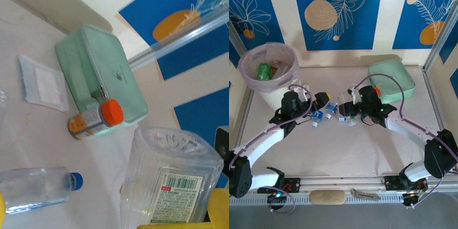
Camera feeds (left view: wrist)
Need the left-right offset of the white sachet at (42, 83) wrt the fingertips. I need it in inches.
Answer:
Best guess: 4.9 inches to the left.
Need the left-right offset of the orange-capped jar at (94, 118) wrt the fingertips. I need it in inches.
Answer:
Best guess: 0.7 inches to the left.
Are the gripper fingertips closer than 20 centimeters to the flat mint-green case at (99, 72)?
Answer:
no
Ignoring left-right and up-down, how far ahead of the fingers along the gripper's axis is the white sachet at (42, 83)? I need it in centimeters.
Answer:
32.9 centimeters or so.
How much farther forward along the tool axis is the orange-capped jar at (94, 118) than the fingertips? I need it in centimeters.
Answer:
It's 28.9 centimeters.
